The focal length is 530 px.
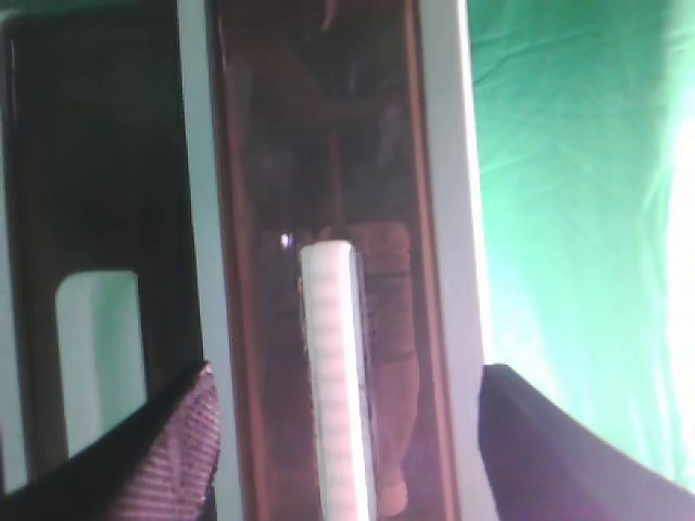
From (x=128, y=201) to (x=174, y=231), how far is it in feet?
0.076

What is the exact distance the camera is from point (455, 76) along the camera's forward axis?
0.186 meters

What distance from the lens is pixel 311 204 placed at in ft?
0.659

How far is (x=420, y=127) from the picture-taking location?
192 millimetres

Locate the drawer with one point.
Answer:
(261, 216)

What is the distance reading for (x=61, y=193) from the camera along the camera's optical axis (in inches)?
8.76

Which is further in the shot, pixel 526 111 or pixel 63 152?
pixel 526 111

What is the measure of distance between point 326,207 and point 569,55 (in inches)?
11.51

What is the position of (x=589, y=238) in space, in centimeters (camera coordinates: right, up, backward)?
(17.4, 0.2, -39.1)

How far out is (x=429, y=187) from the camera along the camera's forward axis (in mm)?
191

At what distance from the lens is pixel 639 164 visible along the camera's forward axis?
389 millimetres

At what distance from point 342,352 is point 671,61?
346 mm

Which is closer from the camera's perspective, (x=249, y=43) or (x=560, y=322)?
(x=249, y=43)

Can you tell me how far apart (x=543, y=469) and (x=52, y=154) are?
0.221 metres

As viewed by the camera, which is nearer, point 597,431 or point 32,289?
point 32,289

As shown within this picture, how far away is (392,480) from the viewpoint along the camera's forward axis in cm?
19.4

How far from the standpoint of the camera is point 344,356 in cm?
19.4

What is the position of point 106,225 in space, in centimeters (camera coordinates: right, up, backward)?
(-9.9, 0.6, -21.7)
